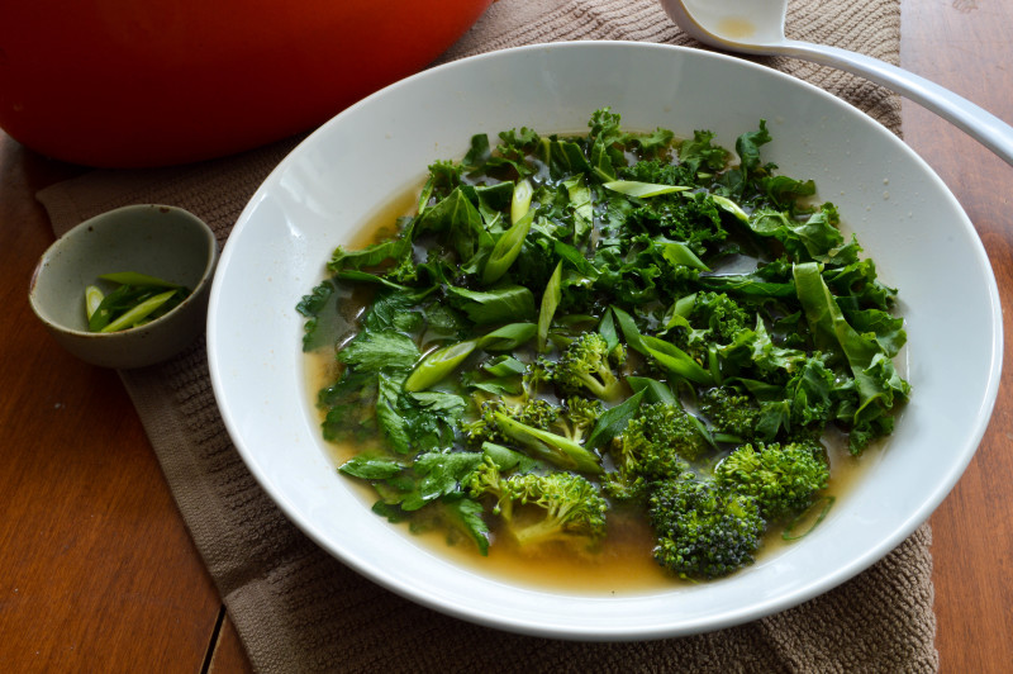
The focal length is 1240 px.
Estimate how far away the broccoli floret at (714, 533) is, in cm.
41.0
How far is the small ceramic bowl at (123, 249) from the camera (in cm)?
49.2
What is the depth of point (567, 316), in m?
0.452
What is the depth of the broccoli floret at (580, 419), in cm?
44.0
